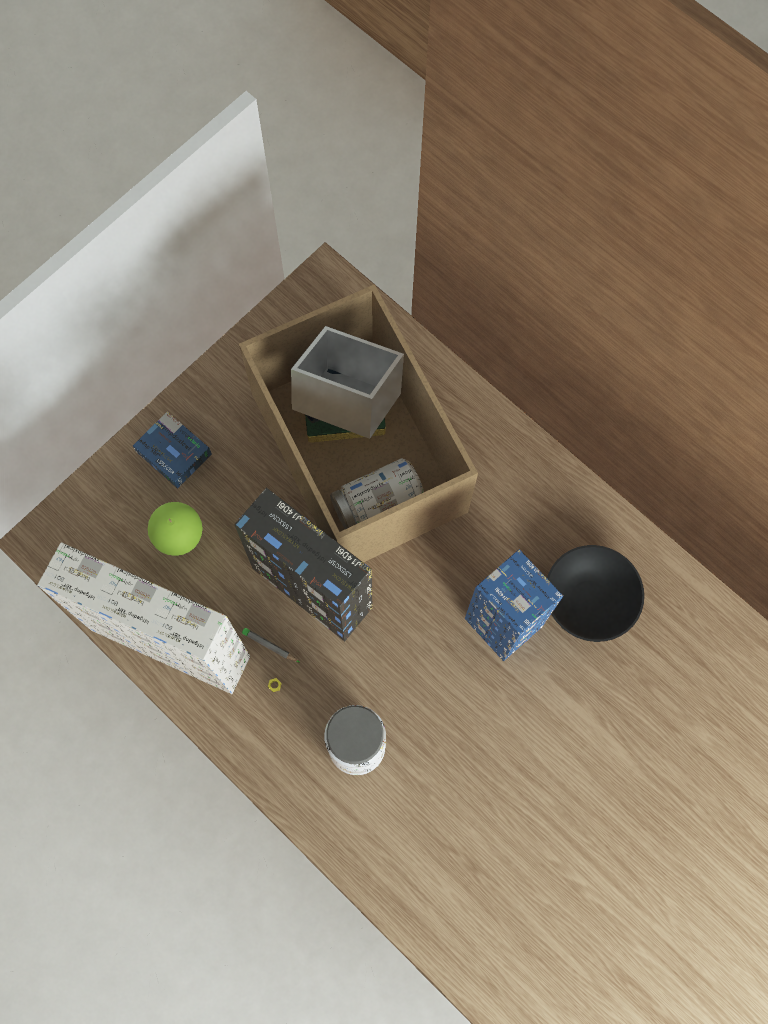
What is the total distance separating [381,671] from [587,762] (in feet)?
0.982

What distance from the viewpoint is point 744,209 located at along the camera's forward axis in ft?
4.448

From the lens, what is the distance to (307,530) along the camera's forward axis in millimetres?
1392

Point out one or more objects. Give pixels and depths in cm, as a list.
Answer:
- jar [376, 492]: 156.3 cm

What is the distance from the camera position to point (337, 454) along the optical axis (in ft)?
5.412

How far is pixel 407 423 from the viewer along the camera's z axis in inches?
65.53

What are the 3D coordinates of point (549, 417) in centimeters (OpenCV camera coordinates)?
(32.2, -18.4, 223.0)

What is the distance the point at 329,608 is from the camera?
1424 mm

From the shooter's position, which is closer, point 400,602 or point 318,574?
point 318,574

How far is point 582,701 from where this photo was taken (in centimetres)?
154.9

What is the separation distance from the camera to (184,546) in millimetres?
1560

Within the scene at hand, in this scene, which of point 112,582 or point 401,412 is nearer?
point 112,582

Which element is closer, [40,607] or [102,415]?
[102,415]

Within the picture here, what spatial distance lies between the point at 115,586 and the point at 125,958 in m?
1.275

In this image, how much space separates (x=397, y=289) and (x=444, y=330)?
0.479 metres

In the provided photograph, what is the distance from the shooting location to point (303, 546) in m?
1.386

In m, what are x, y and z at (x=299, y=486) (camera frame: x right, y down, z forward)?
(-0.119, -0.036, 1.612)

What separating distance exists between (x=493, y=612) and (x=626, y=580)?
257 mm
